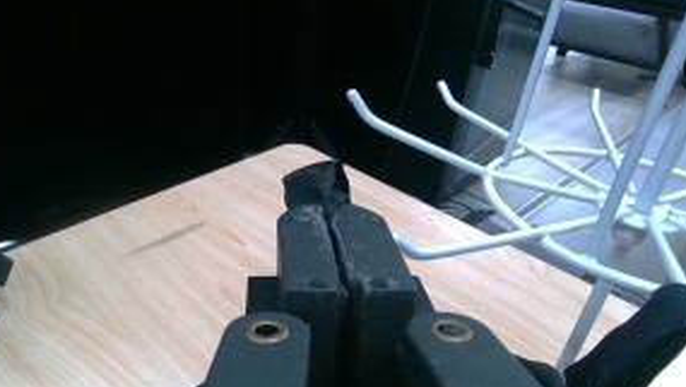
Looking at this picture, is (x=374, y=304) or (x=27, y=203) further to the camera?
(x=27, y=203)

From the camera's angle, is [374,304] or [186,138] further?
[186,138]

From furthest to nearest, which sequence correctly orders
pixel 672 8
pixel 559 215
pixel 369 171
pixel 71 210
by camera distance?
pixel 559 215, pixel 369 171, pixel 71 210, pixel 672 8

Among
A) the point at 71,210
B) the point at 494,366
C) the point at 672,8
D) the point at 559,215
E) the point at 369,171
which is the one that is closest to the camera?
the point at 494,366

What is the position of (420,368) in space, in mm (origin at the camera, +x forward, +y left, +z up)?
(68, -10, -23)

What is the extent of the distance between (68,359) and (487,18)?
1.301 meters

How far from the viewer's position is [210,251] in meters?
0.456

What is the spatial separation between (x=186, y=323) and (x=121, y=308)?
5.3cm

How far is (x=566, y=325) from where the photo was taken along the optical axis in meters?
0.430

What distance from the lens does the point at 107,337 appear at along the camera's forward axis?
35.8 cm

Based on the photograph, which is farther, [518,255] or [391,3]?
[391,3]

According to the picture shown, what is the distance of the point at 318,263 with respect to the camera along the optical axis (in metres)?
0.086

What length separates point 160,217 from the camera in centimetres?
49.0

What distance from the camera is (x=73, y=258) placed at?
1.397 ft

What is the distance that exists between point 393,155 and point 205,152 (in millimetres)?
521

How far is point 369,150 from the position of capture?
151.3 cm

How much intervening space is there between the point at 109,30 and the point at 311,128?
64.1 cm

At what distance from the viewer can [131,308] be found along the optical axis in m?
0.384

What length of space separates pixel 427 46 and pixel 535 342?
106.0cm

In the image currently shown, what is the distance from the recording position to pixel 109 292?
1.304 feet

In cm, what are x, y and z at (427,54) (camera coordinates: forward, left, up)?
(136.5, -20.6, 34.8)

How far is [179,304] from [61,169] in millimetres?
796

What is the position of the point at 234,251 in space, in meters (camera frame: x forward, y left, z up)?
(0.460, 0.097, -0.052)
